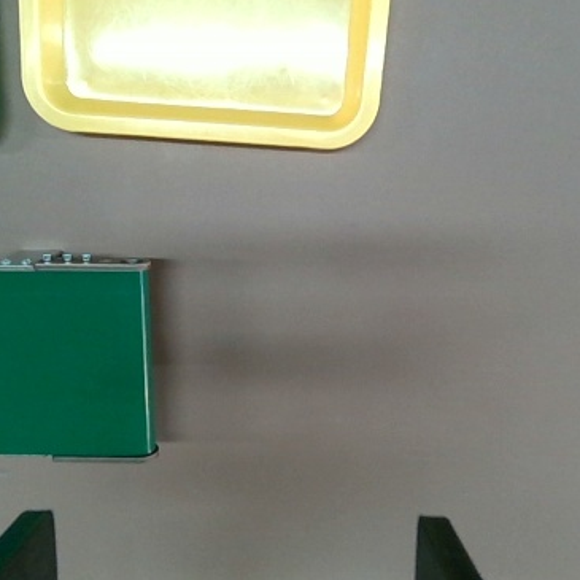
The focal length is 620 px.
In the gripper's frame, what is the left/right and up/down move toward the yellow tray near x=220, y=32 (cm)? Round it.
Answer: left 3 cm and up 23 cm
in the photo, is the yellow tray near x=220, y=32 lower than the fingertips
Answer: no
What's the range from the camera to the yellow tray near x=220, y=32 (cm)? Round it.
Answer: 47 cm
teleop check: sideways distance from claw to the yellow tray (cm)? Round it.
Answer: left 3 cm
